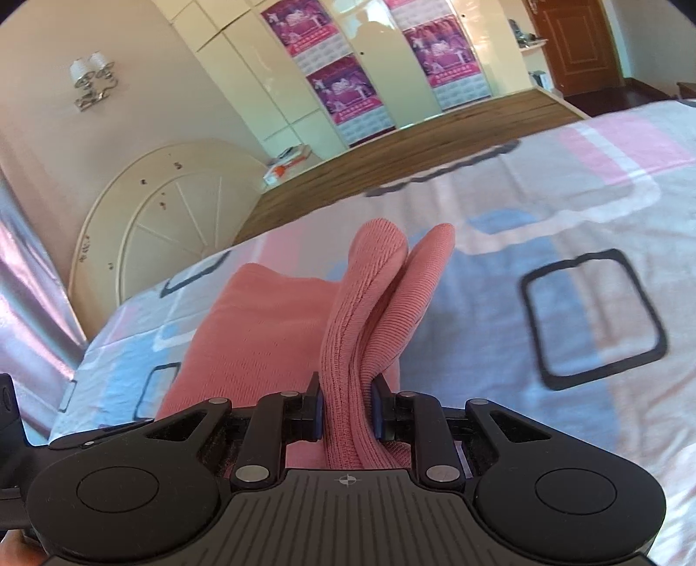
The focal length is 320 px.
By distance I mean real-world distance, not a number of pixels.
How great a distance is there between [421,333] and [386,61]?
2.23 meters

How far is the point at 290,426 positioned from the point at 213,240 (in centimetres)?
175.8

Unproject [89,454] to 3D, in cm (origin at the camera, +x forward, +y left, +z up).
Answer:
(4.8, 5.8, -3.4)

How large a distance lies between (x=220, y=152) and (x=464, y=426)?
2.21m

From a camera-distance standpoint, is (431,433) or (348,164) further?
(348,164)

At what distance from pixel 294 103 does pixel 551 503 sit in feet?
8.34

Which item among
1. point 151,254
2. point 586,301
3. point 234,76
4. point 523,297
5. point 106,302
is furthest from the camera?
point 234,76

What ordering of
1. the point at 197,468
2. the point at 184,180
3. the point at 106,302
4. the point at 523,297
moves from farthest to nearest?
1. the point at 184,180
2. the point at 106,302
3. the point at 523,297
4. the point at 197,468

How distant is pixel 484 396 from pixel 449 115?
1760 millimetres

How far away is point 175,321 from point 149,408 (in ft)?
0.62

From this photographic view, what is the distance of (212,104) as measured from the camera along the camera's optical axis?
1.87 m

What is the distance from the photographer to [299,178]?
6.414 ft

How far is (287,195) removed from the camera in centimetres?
184.3

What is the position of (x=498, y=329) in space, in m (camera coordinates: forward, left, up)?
(0.225, -0.113, -0.022)

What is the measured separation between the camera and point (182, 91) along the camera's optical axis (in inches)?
64.03

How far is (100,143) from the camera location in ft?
3.62

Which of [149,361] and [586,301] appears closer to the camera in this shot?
[586,301]

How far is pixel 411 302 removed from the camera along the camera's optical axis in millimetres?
141

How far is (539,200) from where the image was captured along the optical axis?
0.919 ft

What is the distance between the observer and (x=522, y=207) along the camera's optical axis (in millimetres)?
288

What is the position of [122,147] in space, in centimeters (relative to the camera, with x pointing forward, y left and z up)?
(122.4, 115.7, 78.6)

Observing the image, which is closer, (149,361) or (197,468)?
(197,468)

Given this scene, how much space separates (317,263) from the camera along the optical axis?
42.0 cm
